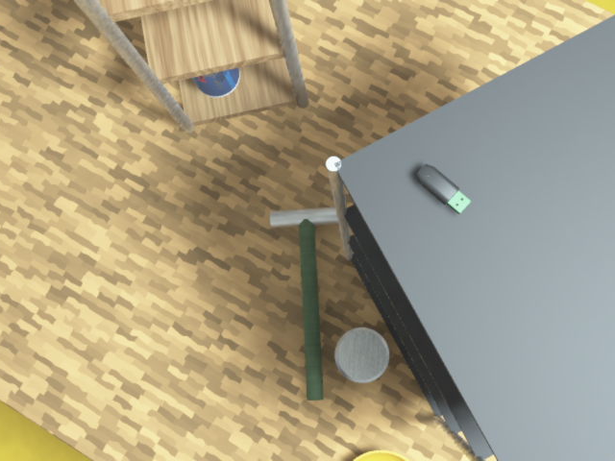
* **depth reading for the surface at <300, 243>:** 1002 mm
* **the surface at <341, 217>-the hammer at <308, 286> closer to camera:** The surface at <341, 217>
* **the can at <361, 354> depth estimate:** 877 mm
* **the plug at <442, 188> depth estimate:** 461 mm
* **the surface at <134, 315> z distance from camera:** 1025 mm
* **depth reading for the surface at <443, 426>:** 837 mm
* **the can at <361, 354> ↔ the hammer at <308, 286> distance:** 153 mm
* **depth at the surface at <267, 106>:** 1047 mm
